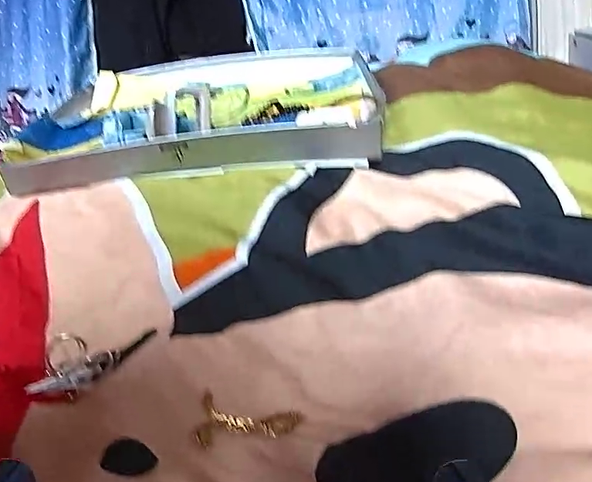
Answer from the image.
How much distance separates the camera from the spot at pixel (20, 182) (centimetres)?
About 38.7 cm.

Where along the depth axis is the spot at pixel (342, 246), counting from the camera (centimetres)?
About 32.0 cm.

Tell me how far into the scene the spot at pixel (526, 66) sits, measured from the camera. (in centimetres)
About 51.2 cm.

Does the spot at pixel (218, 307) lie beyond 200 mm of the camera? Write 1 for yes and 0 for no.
1

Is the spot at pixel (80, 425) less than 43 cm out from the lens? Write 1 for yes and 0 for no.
1

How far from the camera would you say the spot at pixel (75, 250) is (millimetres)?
About 360 mm.

